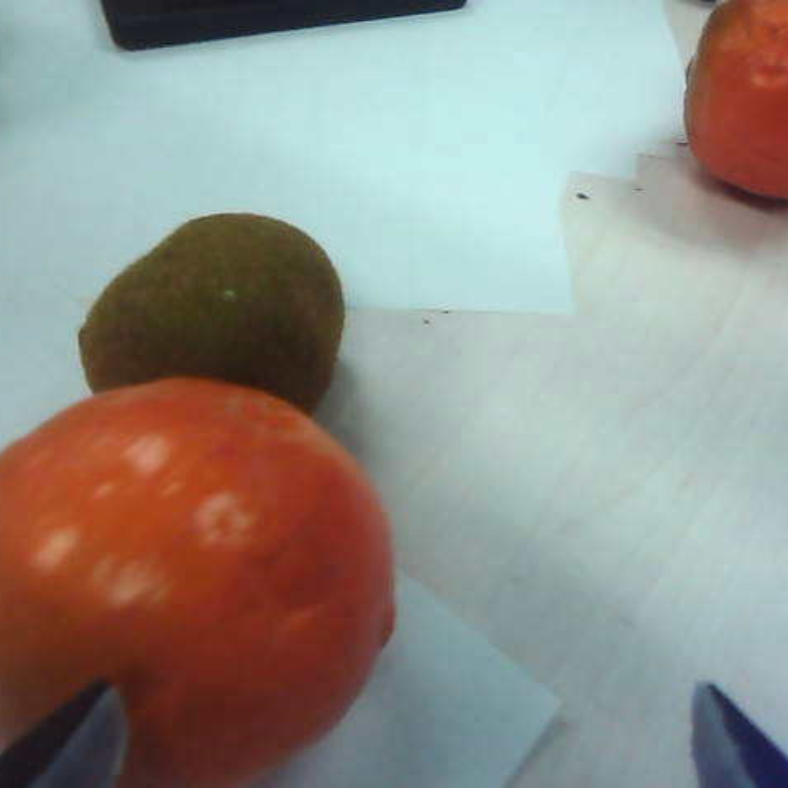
Suppose a depth sensor read the orange-red fruit at <168, 575> as exactly as far away as the brown kiwi, and the reading for the brown kiwi was accurate. Was the reading for the orange-red fruit at <168, 575> too high or too low?
Answer:
too high
If the brown kiwi were pushed to the right in the image, would it end up nearer the photo's centre?
Answer:
yes
If the gripper's shell got scuffed by the brown kiwi, which side, right or left in the camera's view, would the scuff least likely be on?
Answer:
right
